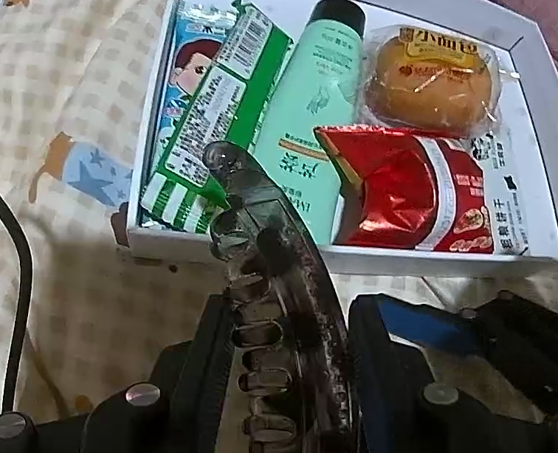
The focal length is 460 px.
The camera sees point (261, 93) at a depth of 21 cm.
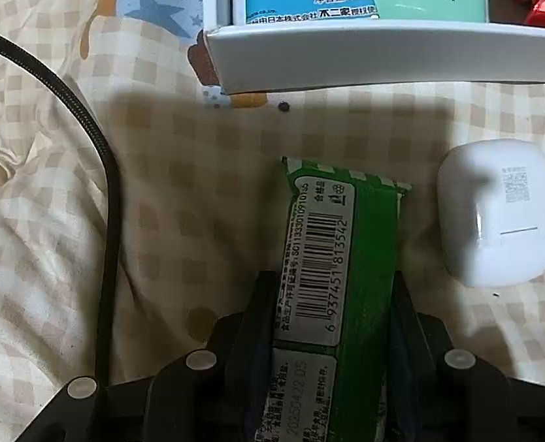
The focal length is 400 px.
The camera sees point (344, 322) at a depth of 10 cm.
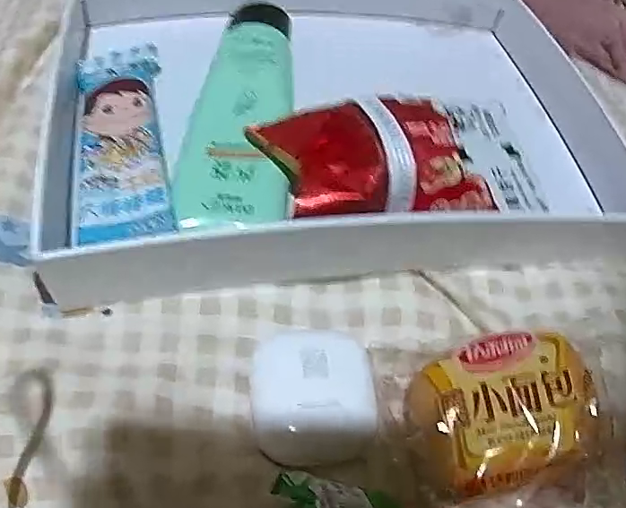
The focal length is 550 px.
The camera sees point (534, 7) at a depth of 68 cm.
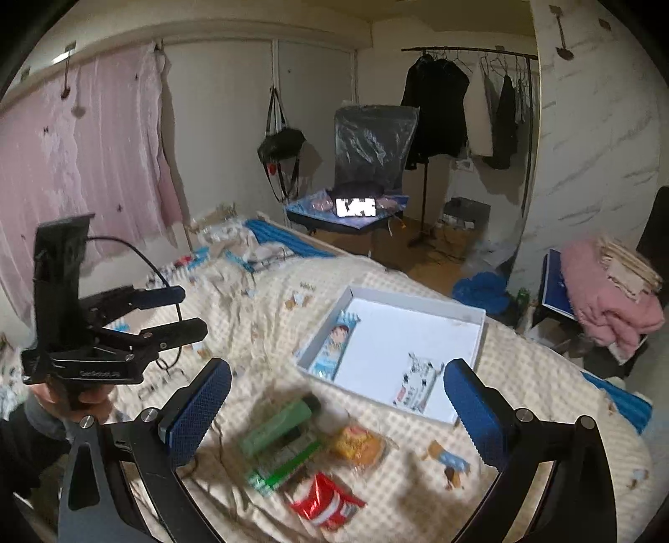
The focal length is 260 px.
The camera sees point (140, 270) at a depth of 120 cm.
